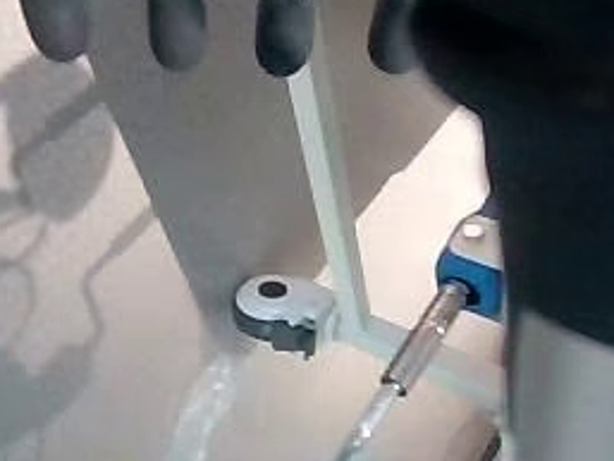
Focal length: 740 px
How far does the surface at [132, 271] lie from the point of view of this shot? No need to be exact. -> ~0.82 metres
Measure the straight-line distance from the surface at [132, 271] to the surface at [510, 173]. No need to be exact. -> ~0.77 metres
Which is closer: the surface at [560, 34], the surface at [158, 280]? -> the surface at [560, 34]
